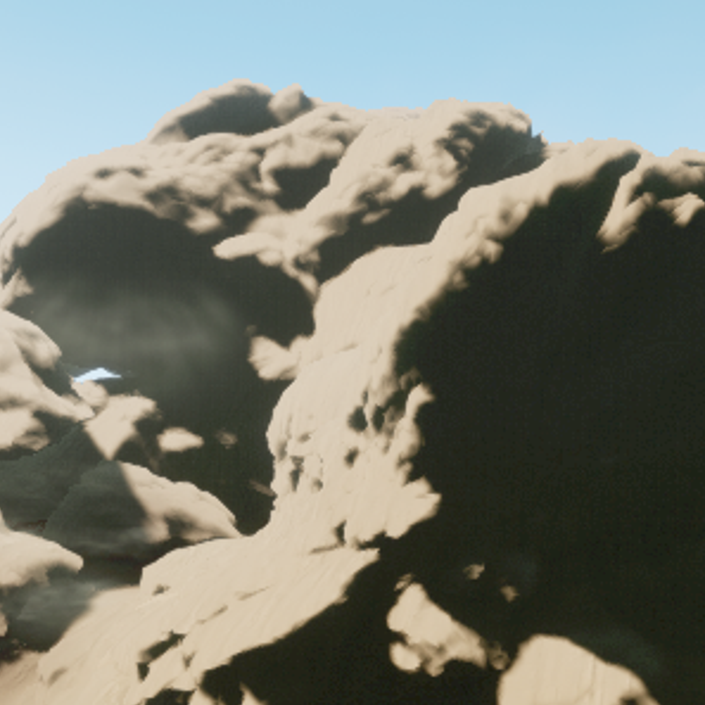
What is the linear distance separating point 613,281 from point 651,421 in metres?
8.84

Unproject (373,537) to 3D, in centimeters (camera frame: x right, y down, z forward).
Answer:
(111, 1022, 4031)

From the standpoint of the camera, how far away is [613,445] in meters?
43.1

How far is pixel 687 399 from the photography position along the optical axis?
4111 centimetres

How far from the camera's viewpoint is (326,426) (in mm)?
55379

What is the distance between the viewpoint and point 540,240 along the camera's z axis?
40.7m

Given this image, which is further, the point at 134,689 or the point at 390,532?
the point at 134,689

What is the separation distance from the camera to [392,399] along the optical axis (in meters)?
43.7

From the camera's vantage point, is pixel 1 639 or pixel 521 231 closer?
pixel 521 231

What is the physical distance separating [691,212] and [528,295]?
8.30 meters

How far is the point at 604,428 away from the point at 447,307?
10.9m

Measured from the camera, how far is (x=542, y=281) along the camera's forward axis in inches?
1631

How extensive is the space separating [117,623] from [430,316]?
3417 cm

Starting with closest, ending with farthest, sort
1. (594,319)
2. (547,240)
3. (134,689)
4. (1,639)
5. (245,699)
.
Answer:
(245,699), (594,319), (547,240), (134,689), (1,639)

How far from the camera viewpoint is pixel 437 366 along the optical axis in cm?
4115

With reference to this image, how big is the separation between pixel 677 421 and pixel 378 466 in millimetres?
16534

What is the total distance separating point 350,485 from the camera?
46.9 meters

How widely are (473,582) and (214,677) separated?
1476 centimetres

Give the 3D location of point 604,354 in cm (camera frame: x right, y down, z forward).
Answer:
(1249, 42, 3911)

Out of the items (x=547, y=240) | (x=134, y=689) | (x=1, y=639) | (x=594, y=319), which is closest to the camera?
(x=594, y=319)

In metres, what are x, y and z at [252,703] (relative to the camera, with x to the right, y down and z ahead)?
(-4.95, 17.44, 35.19)

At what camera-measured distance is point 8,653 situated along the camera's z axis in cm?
5782

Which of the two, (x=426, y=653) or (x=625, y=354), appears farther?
(x=625, y=354)
